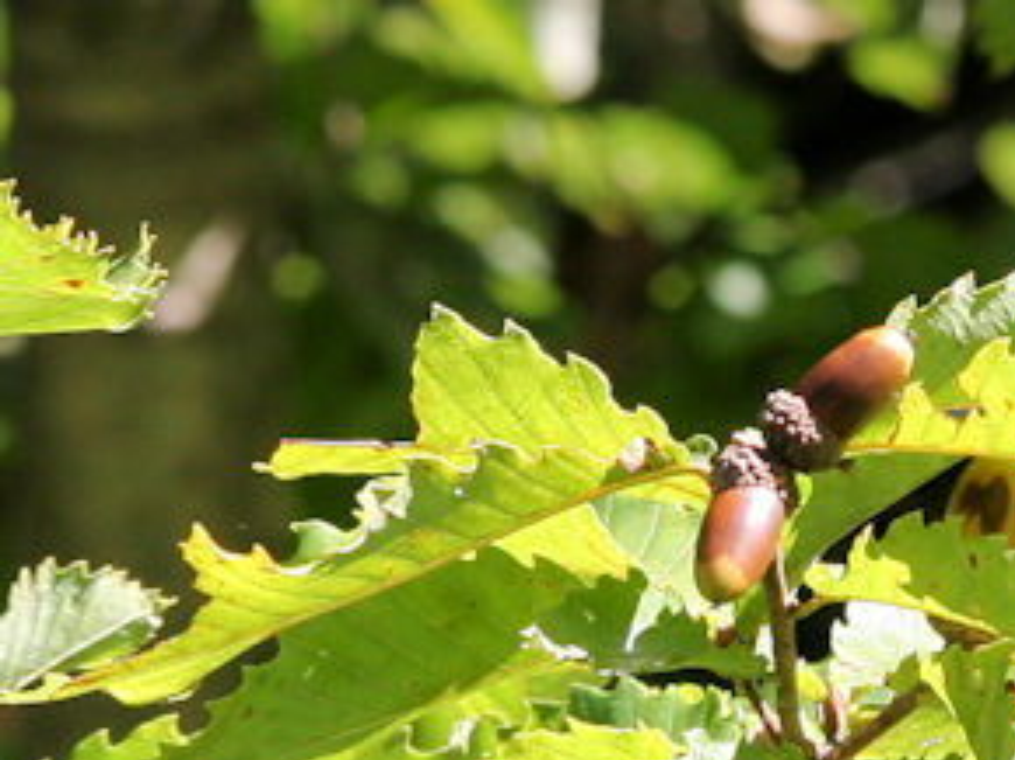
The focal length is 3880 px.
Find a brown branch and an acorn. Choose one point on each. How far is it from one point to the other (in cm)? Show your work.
Brown branch: pixel (876, 726), depth ≈ 61.6 cm
Acorn: pixel (740, 520), depth ≈ 56.8 cm
Difference across the image ≈ 3.7 cm
Depth difference = 61.6 − 56.8 = 4.8 cm
Total distance = √(difference across the image² + depth difference²) = √(3.7² + 4.8²) = 6.1 cm
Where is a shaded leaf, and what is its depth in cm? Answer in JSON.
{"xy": [421, 502], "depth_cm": 57.0}
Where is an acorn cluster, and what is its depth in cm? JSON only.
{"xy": [789, 450], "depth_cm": 58.4}
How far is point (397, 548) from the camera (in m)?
0.579
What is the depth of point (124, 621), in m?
0.675
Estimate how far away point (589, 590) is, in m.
0.618
